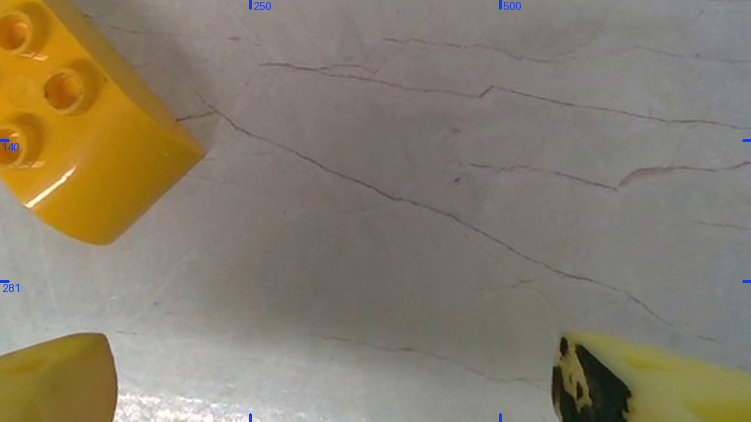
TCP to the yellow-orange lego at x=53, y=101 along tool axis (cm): 4.0
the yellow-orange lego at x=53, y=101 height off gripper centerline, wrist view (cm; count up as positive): 2.8
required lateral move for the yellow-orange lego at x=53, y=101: left
